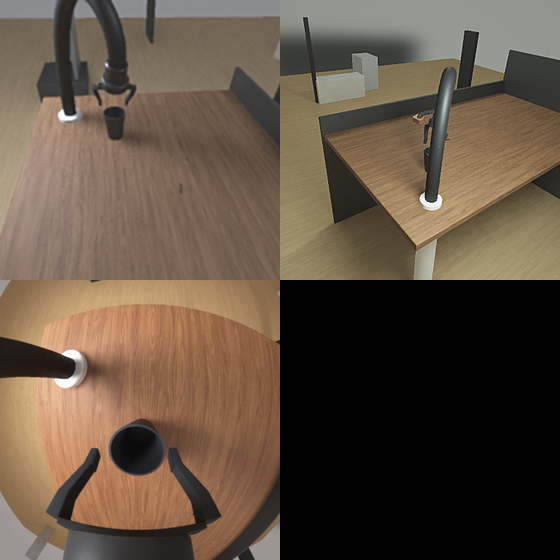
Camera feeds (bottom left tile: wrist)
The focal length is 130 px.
Could you tell me how far to the left or right the cup is from the fingers? In cm, please.
Maybe 0.1 cm right.

What is the forward (approach-axis) distance from the jaw tips to the cup? In cm, please.
8.3 cm in the pointing direction.

